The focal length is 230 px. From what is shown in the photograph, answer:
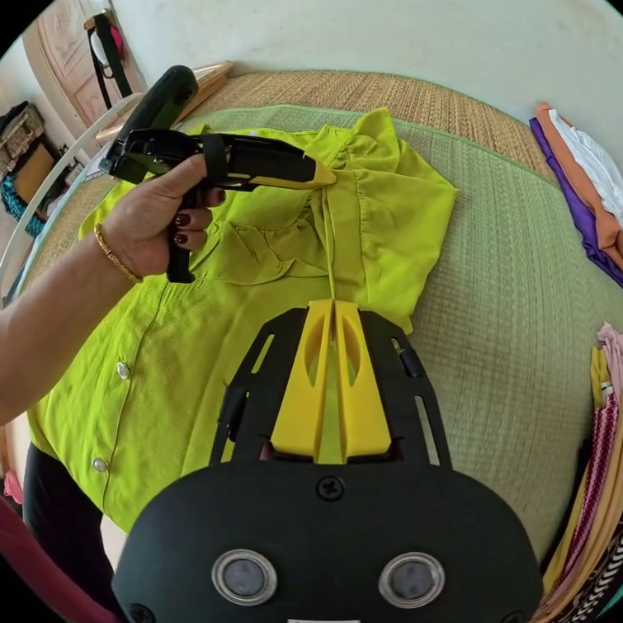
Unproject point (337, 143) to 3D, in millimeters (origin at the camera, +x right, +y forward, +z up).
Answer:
(37, 322, 277)

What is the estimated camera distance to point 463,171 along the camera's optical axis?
30.2 cm

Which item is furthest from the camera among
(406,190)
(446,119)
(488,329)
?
(446,119)

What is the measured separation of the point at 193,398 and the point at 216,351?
0.200ft

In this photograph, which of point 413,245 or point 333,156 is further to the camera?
point 333,156

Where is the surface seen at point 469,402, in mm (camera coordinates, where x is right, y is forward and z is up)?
(167, 200, -98)

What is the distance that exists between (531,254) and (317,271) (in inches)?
12.89

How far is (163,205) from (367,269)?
0.685 feet

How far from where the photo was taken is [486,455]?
177 millimetres

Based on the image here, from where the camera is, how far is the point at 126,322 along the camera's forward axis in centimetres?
27.5

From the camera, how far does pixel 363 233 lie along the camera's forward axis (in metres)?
0.26

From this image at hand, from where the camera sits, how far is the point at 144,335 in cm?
26.6

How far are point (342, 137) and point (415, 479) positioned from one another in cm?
43.8

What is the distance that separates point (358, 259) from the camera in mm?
252

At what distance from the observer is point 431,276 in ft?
0.82

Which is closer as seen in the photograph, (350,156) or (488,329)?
(488,329)

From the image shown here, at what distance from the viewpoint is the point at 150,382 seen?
247 mm

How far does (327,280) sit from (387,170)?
7.50 inches

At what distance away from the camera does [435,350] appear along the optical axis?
0.22m

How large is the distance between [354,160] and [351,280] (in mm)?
193

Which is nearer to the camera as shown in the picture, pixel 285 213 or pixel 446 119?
pixel 285 213

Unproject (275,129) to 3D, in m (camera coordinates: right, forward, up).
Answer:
(-0.077, 0.366, 0.349)

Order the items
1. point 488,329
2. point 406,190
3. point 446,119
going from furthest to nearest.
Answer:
point 446,119
point 406,190
point 488,329
